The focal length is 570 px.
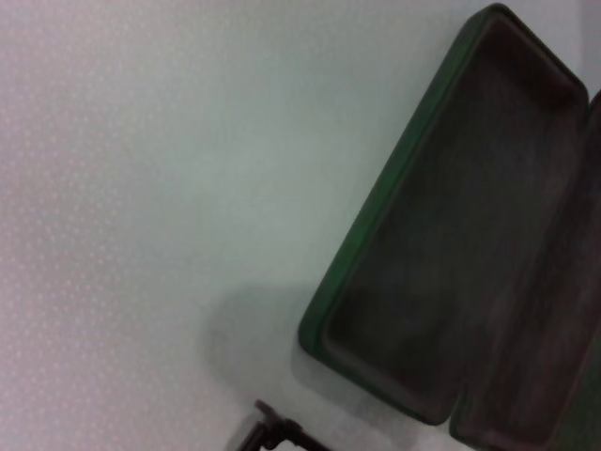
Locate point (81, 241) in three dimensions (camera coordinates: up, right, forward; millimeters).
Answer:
(-4, -68, 174)

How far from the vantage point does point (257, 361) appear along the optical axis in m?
0.197

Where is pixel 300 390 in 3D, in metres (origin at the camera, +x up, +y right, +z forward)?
(-0.059, -0.002, 0.205)

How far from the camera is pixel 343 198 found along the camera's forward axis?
0.213 m

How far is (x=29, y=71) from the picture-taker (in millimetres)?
168

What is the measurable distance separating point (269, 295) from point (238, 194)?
0.037m

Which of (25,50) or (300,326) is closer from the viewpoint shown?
(25,50)

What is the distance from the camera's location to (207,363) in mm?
190

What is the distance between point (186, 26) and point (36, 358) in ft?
0.372

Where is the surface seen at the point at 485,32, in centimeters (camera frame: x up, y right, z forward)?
(8.1, 7.4, 23.8)

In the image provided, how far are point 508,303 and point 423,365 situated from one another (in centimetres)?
5.0

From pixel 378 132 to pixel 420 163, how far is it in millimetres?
21

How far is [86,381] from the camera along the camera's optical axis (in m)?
0.174

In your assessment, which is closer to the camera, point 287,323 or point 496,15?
point 287,323

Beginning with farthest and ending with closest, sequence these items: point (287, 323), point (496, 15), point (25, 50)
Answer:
point (496, 15) > point (287, 323) > point (25, 50)

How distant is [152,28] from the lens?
18.4 centimetres

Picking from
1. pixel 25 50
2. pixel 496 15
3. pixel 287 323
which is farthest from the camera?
pixel 496 15

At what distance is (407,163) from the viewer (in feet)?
0.731

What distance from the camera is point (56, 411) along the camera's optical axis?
0.558 feet

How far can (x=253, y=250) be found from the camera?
19.7 cm

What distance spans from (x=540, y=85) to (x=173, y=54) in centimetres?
16.2

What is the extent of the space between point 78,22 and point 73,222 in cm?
6.1

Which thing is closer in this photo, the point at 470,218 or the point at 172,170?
the point at 172,170
